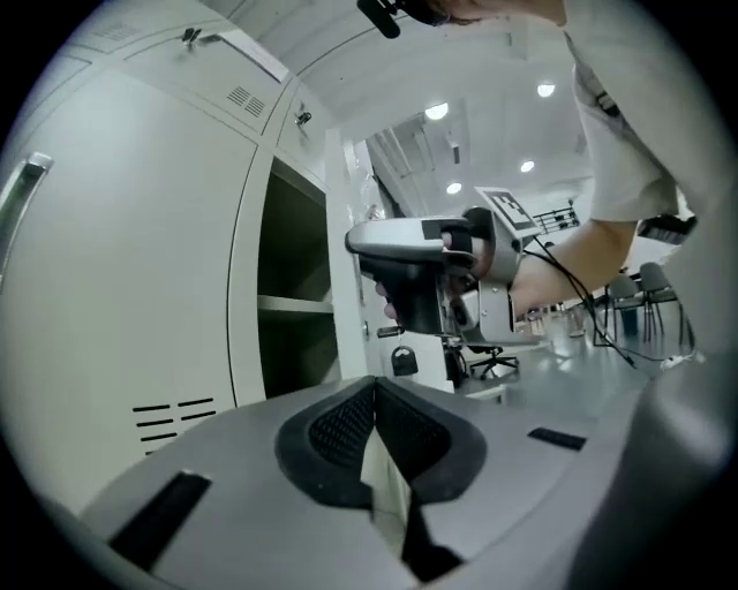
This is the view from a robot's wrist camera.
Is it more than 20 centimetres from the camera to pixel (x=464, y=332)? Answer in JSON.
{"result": false}
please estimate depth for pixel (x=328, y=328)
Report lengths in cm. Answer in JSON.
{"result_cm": 47.8}
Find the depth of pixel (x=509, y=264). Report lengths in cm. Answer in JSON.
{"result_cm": 11.9}
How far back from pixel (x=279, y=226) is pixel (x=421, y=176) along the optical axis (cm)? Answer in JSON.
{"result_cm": 433.8}
